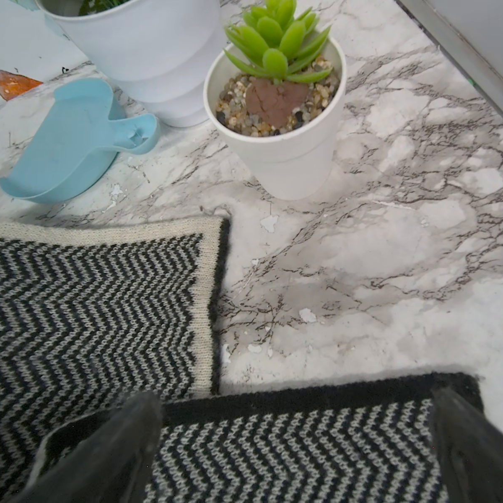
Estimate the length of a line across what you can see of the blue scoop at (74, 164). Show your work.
Actual span ≈ 11.7 cm
Edges: (50, 203), (116, 100)
Apparent span = sqrt((116 - 50)^2 + (203 - 100)^2) = 122 px
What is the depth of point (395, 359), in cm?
19.2
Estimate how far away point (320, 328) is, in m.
0.206
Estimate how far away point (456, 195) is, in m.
0.221
